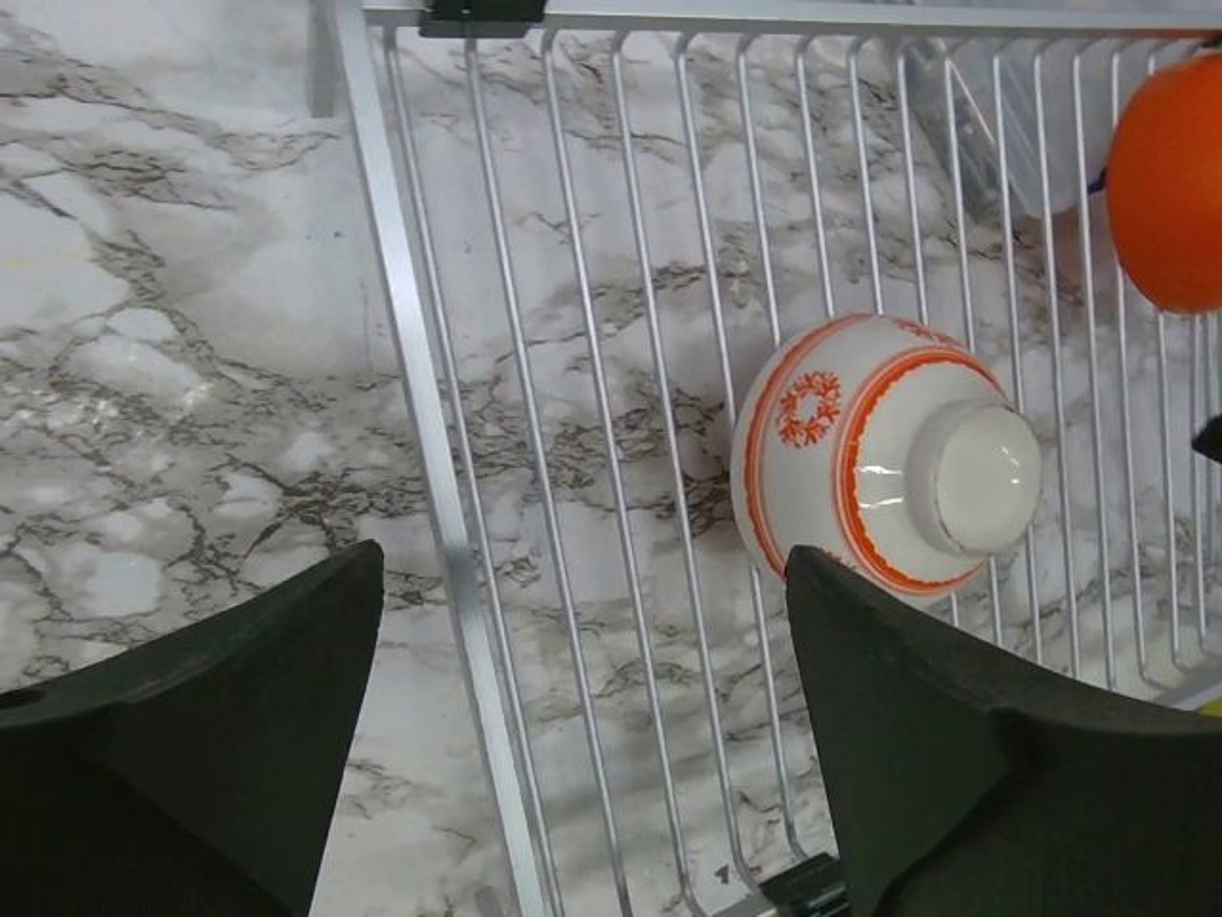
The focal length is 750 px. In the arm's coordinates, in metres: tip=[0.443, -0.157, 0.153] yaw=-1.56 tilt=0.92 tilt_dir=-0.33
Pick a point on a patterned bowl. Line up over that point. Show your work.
Patterned bowl: at (884, 453)
Spot straight below the gripper: (451, 510)
Gap right in the image ≈ 0.114 m
Gap up in the image ≈ 0.021 m
Image right, in the arm's axes = (cos(yaw), sin(yaw)) = (cos(-1.56), sin(-1.56)) = (0.011, -1.000)
Image up, in the arm's axes = (-sin(yaw), cos(yaw)) = (1.000, 0.011)
Move = gap right × image right + gap up × image up = 0.114 × (0.011, -1.000) + 0.021 × (1.000, 0.011) = (0.022, -0.114) m
Target = tip + move = (0.443, -0.157) + (0.022, -0.114) = (0.465, -0.271) m
Length of the move = √(0.022² + (-0.114)²) = 0.116 m
Lined up already (within 0.02 m)? 0.116 ≥ 0.02, so no
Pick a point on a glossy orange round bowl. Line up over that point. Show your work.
Glossy orange round bowl: at (1165, 161)
Spot straight below the gripper: (451, 510)
Gap right in the image ≈ 0.279 m
Gap up in the image ≈ 0.141 m
Image right, in the arm's axes = (cos(yaw), sin(yaw)) = (cos(-1.56), sin(-1.56)) = (0.011, -1.000)
Image up, in the arm's axes = (-sin(yaw), cos(yaw)) = (1.000, 0.011)
Move = gap right × image right + gap up × image up = 0.279 × (0.011, -1.000) + 0.141 × (1.000, 0.011) = (0.144, -0.277) m
Target = tip + move = (0.443, -0.157) + (0.144, -0.277) = (0.587, -0.434) m
Length of the move = √(0.144² + (-0.277)²) = 0.312 m
Lined up already (within 0.02 m)? 0.312 ≥ 0.02, so no
